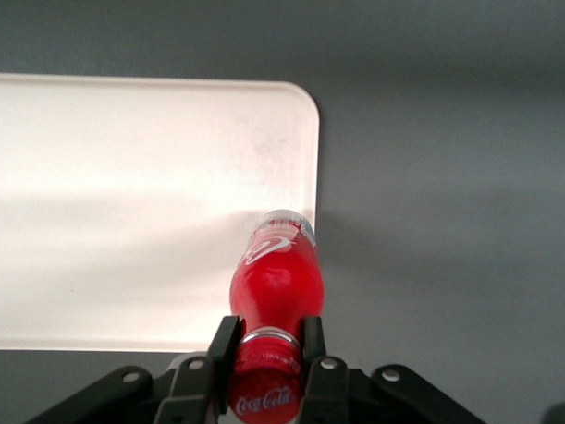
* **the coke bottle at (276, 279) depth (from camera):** 168mm
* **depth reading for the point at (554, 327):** 378mm
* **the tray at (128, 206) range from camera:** 343mm
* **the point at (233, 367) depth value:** 122mm
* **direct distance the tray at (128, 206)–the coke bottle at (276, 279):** 231mm
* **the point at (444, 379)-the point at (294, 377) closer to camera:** The point at (294, 377)
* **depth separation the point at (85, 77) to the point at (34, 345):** 50mm
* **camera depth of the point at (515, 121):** 334mm
